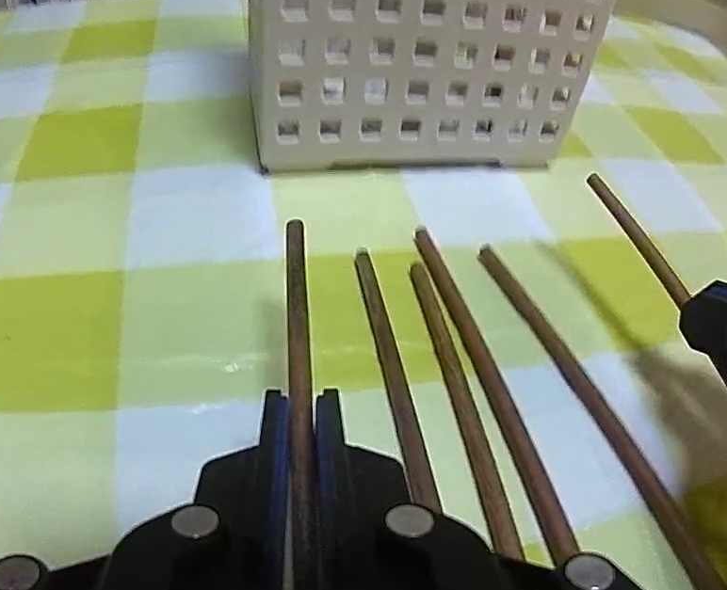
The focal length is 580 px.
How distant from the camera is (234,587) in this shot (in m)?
0.066

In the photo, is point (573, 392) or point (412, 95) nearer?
point (573, 392)

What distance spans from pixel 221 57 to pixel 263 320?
0.192 meters

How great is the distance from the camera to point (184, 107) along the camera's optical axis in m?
0.268

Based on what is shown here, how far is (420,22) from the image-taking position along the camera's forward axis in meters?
0.195

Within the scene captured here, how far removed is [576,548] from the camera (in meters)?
0.147

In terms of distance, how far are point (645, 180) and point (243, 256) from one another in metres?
0.213

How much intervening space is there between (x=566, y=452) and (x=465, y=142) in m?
0.139

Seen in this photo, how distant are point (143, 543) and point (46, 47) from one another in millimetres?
347

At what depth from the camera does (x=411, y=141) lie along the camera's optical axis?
9.40 inches

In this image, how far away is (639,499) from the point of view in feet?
0.529

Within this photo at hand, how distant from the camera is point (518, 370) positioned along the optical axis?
189 mm

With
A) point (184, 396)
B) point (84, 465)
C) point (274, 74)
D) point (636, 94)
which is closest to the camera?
point (84, 465)

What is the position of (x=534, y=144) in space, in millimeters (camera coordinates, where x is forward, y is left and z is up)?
(254, -80, 68)

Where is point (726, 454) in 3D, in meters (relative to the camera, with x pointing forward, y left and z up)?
(0.174, -0.132, -0.058)

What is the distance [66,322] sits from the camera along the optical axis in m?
0.176

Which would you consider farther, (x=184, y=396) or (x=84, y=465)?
(x=184, y=396)

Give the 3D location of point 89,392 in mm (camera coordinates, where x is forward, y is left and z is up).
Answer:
(161, 82, -31)

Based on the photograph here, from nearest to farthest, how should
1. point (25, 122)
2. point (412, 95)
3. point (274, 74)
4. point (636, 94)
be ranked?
point (274, 74), point (412, 95), point (25, 122), point (636, 94)

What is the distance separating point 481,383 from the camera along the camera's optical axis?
183 millimetres

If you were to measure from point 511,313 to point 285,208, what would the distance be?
0.096 m

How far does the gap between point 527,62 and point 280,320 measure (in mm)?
143

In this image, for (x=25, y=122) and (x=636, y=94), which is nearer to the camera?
(x=25, y=122)
